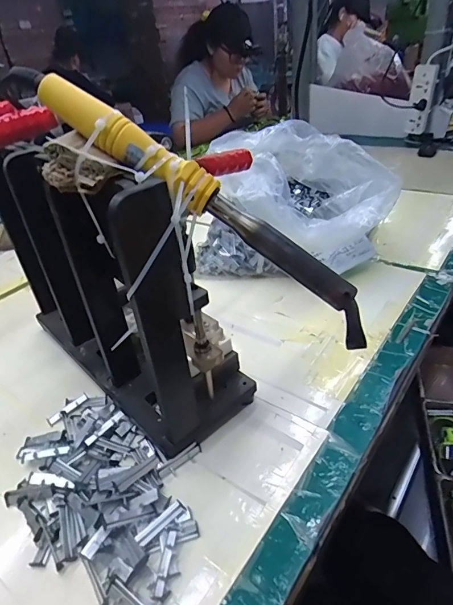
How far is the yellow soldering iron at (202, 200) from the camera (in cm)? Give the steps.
Edges: (47, 75), (362, 327)
True size parallel to the image plane ≈ 26.4 cm
Size in pixels = √((362 - 47)² + (327 - 75)²) = 403 px
Focal length ≈ 400 px
Distance from the camera = focal length × true size / size in pixels = 400 × 26.4 / 403 = 26.2 cm
